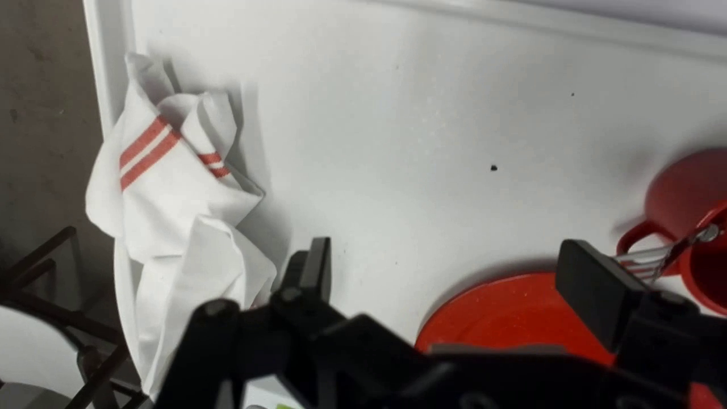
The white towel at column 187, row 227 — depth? 37.2 cm
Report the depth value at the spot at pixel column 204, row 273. 37.1 cm
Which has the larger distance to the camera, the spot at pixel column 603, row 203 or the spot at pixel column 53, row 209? the spot at pixel column 53, row 209
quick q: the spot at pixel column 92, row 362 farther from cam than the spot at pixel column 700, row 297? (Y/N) Y
